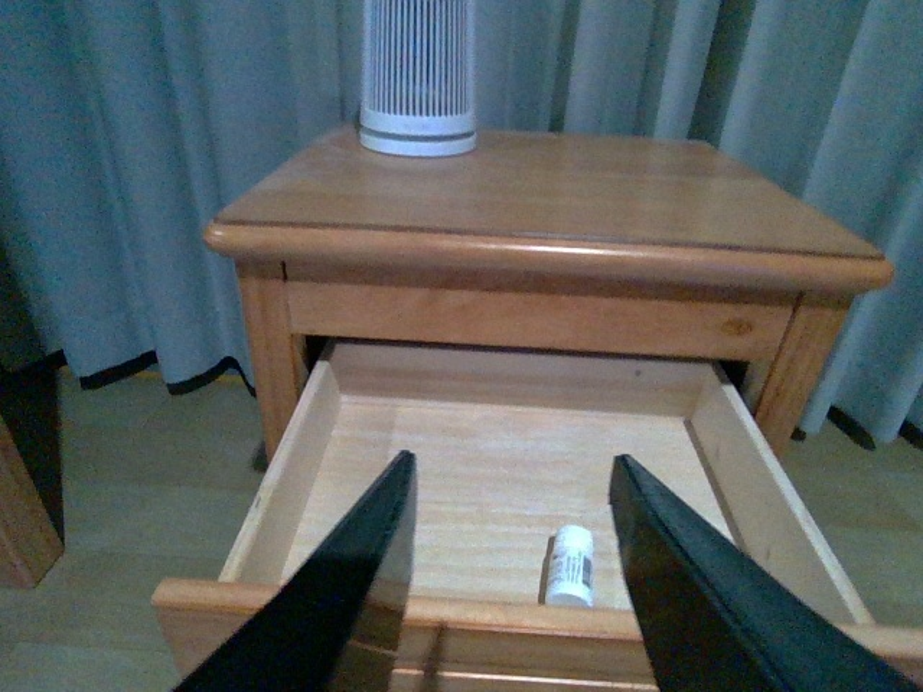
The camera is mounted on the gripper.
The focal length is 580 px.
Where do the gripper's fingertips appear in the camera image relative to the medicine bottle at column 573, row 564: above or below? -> above
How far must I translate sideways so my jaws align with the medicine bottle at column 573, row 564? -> 5.4 centimetres to the right
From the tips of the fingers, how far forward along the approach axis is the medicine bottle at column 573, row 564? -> 14.1 centimetres
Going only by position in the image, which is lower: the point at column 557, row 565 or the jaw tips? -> the point at column 557, row 565
